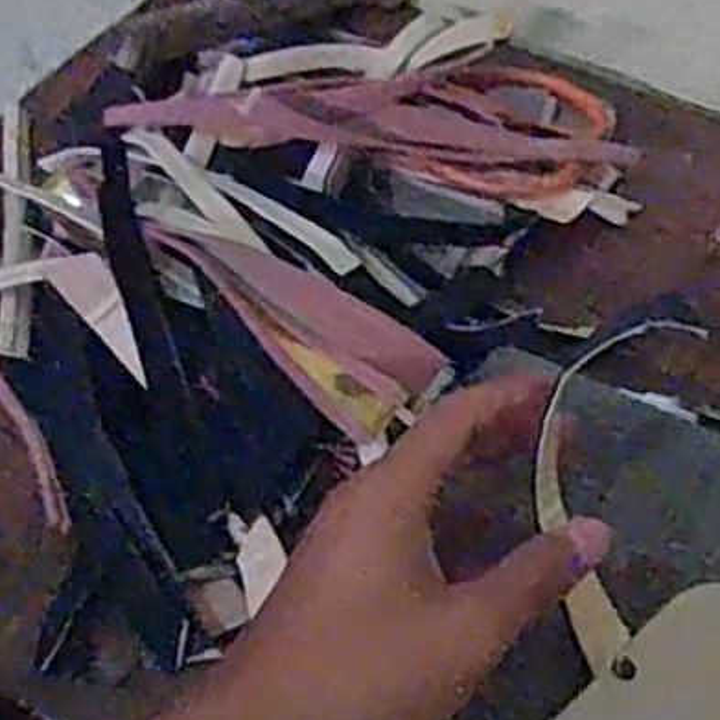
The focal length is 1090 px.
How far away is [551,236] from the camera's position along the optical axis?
1.707ft

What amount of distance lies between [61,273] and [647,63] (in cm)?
33.0

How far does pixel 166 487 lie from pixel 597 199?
9.70 inches

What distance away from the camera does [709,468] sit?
17.66 inches

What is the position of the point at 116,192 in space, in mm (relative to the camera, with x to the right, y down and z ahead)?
(-104, -71, 476)

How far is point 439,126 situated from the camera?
52.8cm

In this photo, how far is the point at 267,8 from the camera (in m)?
0.60

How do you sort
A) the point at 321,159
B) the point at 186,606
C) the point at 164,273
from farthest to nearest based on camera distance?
the point at 321,159 > the point at 164,273 > the point at 186,606

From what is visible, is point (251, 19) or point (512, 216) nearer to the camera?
point (512, 216)

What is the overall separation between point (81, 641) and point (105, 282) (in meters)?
0.15

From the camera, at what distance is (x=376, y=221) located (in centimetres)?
51.5

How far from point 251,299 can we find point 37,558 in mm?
136

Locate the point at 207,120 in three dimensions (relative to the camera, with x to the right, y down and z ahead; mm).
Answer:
(-76, -119, 555)

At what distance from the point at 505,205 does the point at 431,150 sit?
4.6 cm

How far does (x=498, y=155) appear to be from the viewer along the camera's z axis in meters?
0.53

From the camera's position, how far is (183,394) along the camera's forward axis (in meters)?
0.45

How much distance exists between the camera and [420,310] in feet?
1.55

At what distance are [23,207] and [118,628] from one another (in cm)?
24.0

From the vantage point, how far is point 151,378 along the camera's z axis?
45.6cm

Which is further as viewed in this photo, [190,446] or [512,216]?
[512,216]

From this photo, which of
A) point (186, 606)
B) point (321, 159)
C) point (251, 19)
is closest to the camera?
point (186, 606)

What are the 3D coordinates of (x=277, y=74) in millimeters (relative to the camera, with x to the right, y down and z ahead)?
(-42, -146, 571)
